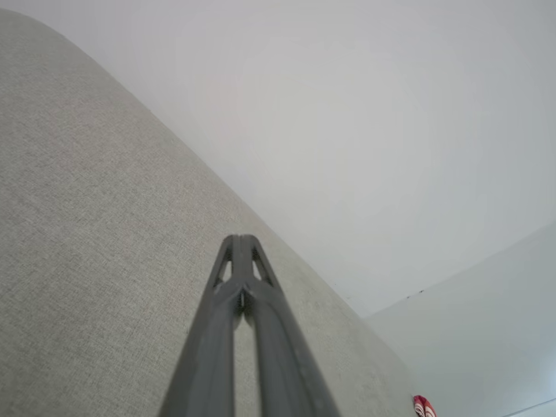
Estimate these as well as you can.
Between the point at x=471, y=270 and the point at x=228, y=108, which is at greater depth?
point at x=471, y=270
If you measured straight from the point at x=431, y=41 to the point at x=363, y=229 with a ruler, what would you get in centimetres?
41.4
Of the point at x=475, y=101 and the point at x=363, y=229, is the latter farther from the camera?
yes
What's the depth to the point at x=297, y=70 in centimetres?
54.5
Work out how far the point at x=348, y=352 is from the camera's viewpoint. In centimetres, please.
43.2
